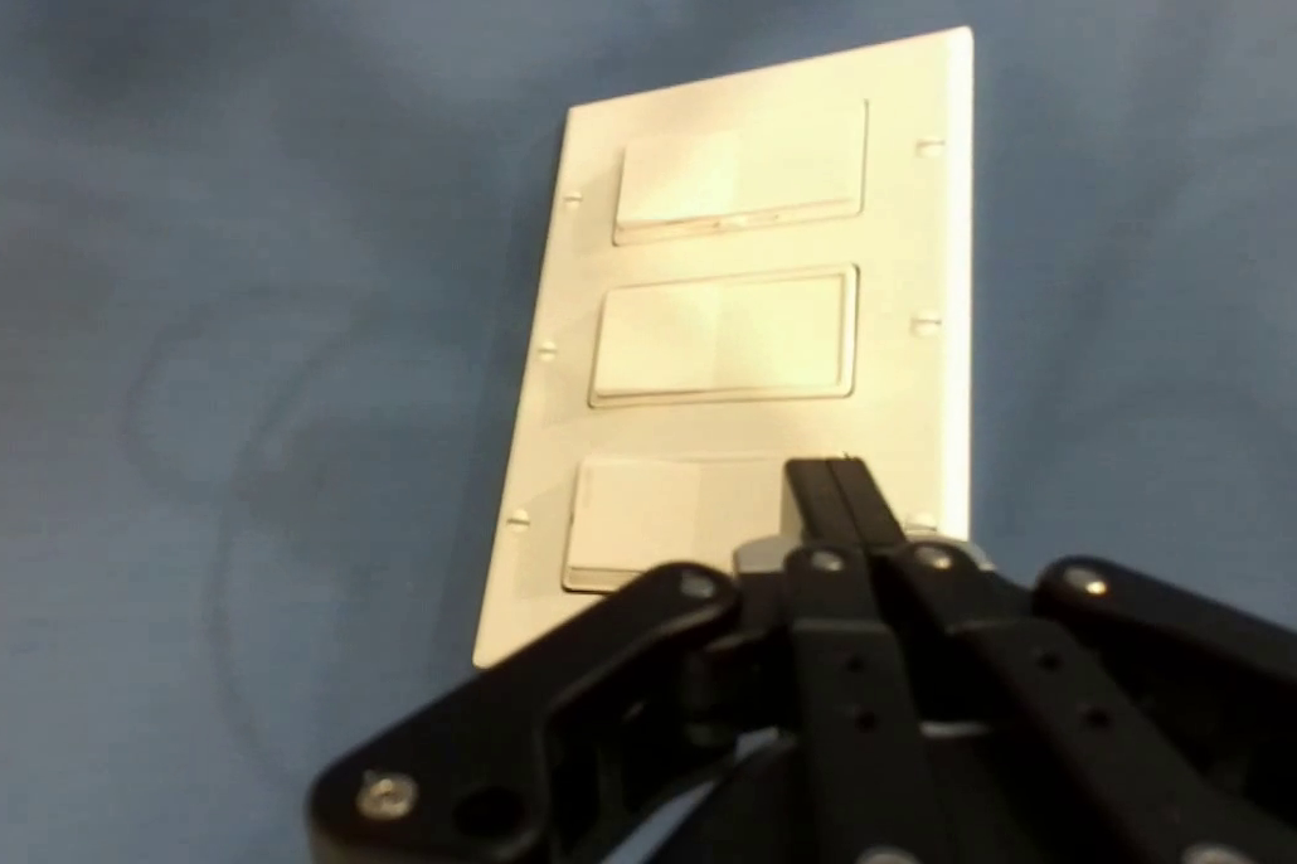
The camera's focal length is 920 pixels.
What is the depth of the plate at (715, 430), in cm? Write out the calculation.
True size ≈ 10.9 cm
Edge pixels: (529, 346), (969, 349)
Size in pixels = √((969 - 529)² + (349 - 346)²) = 440 px
Distance = focal length · true size / size in pixels = 920 · 10.9 / 440 = 22.8 cm
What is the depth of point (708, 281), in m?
0.22
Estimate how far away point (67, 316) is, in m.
0.35
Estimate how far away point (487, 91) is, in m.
0.29
